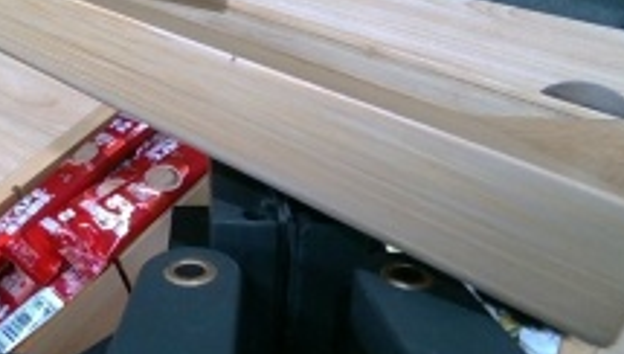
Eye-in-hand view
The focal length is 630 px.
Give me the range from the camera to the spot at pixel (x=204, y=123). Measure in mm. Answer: 81 mm
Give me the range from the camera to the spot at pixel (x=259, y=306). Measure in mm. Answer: 83 mm
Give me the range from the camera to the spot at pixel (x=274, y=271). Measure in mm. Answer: 82 mm
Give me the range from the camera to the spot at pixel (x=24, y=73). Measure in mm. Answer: 451 mm
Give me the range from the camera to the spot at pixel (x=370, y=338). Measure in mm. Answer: 72 mm
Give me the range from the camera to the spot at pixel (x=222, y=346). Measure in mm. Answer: 60 mm
